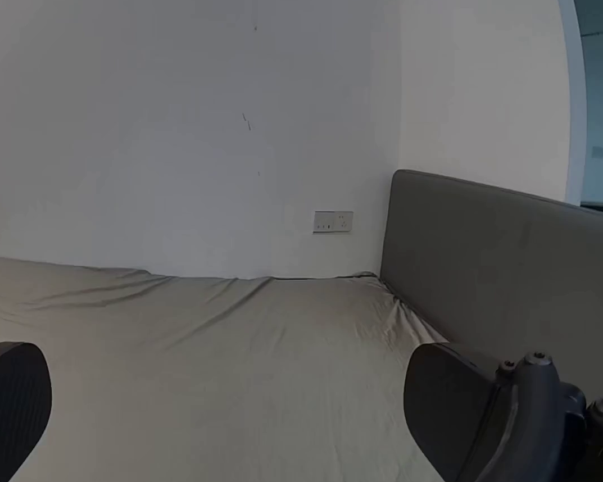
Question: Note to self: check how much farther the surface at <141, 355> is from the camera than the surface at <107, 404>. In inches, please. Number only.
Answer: 7.7

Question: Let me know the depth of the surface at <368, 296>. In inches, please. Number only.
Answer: 51.9

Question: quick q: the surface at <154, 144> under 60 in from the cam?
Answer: Yes.

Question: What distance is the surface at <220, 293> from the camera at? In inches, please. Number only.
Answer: 47.3

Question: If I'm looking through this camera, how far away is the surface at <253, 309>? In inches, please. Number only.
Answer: 44.1

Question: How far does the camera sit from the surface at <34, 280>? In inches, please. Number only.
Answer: 38.0

